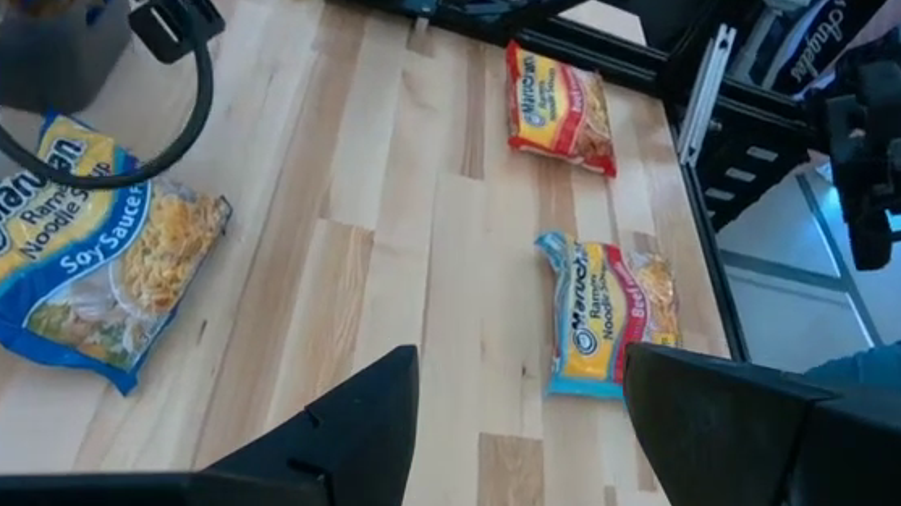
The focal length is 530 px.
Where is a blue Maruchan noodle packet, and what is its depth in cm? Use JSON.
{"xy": [76, 259], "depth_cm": 27.3}
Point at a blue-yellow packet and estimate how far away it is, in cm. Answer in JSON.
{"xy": [613, 290], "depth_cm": 40.5}
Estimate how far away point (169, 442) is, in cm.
28.2
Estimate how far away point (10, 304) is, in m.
0.255
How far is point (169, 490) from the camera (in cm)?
3.5
